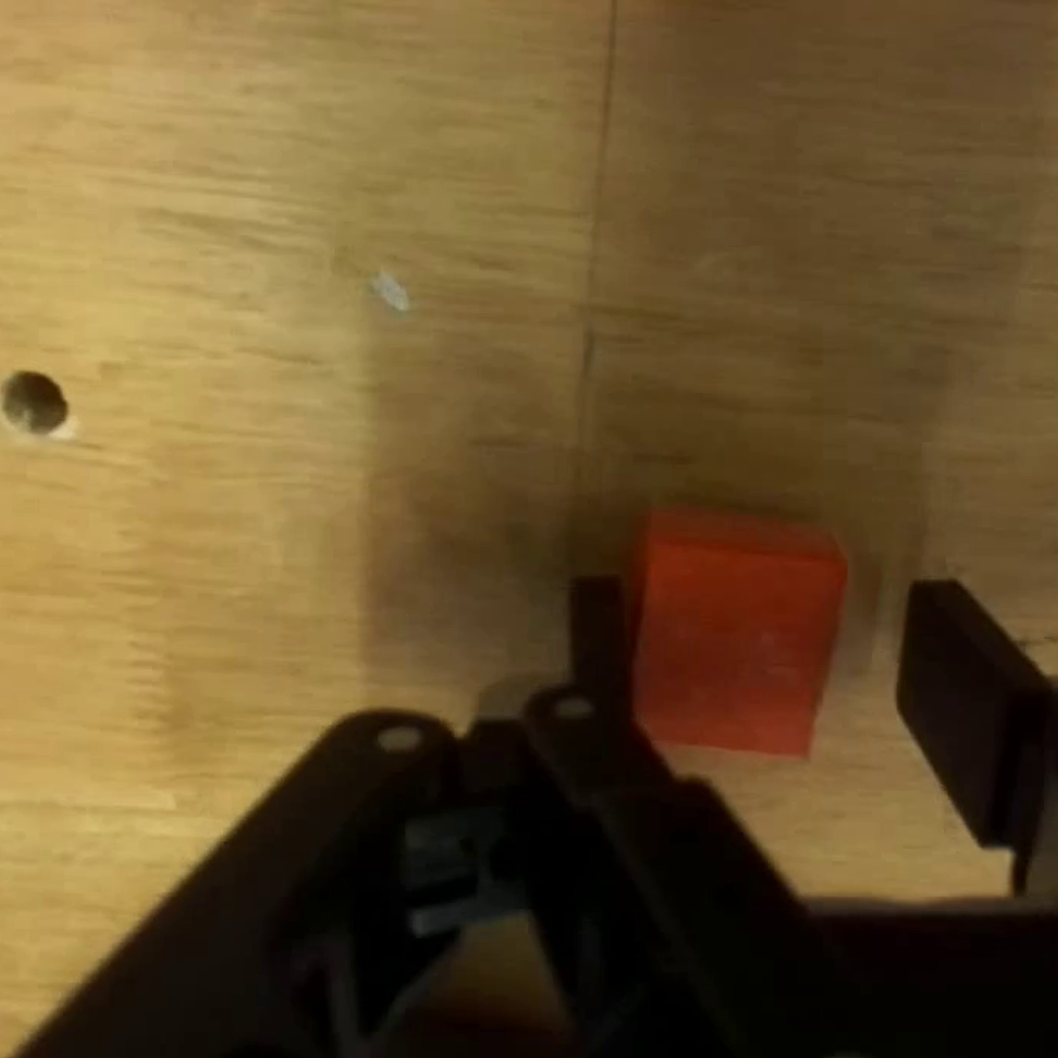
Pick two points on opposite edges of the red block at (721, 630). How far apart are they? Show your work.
Real span ~ 2.6 cm
Edges: (638, 619), (832, 647)
Apparent span = sqrt((832 - 638)**2 + (647 - 619)**2) = 196 px
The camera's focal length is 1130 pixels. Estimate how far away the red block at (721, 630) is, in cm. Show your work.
Depth = focal length * real span / apparent span = 1130 * 2.6 / 196 = 15.0 cm
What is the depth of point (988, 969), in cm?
8.9
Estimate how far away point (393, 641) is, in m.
0.178
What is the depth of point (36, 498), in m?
0.169
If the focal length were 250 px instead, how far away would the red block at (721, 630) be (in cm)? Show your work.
Depth = focal length * real span / apparent span = 250 * 2.6 / 196 = 3.3 cm
